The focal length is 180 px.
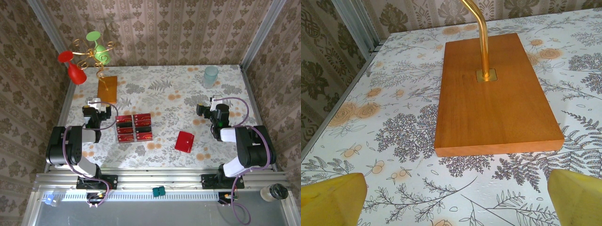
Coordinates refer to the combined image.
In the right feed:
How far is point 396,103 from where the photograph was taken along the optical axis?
10.23 inches

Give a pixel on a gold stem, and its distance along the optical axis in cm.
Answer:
(482,37), 20.1 cm

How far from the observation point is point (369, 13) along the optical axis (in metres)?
0.42

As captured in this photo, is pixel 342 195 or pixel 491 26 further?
pixel 491 26

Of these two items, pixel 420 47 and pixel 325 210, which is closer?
pixel 325 210

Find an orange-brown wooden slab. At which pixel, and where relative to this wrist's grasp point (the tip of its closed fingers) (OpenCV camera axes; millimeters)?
[496,96], offset (48, -53, 117)

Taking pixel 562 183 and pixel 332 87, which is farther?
pixel 332 87

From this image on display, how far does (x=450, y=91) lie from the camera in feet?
0.76

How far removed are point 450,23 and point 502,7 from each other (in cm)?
11.5

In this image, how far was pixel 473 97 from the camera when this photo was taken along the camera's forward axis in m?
0.22

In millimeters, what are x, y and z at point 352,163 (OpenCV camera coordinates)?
(-113, 56, 204)

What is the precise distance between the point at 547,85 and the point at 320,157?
294 mm

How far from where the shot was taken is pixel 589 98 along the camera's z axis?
208mm

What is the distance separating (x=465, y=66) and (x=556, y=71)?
0.408 feet

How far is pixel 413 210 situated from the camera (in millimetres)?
160

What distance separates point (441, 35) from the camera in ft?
1.25

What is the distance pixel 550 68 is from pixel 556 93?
5.2 cm

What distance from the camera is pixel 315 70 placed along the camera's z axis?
32.5 centimetres

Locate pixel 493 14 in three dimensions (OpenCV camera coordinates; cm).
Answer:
(8.7, -21.3, 39.2)
